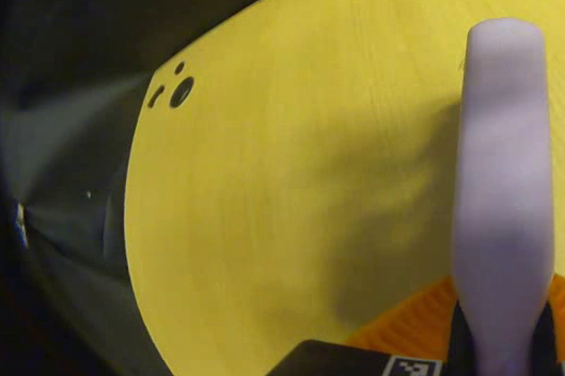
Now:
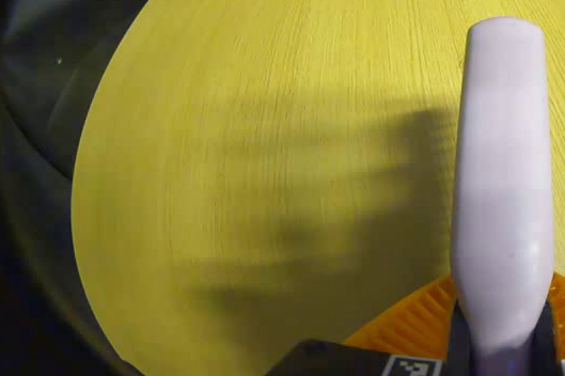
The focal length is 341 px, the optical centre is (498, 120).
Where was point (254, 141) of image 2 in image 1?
[252, 267]
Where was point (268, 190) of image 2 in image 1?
[278, 319]
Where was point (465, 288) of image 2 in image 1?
on the gripper
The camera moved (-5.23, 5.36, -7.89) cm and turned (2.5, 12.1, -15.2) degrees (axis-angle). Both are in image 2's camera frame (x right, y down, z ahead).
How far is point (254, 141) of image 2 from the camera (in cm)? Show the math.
Match in image 1: (252, 267)
Lens distortion: too large to triangulate
Depth by eye ≈ 20.6 cm
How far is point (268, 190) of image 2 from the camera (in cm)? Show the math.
Match in image 1: (278, 319)
Lens distortion: too large to triangulate
Depth by eye ≈ 18.9 cm
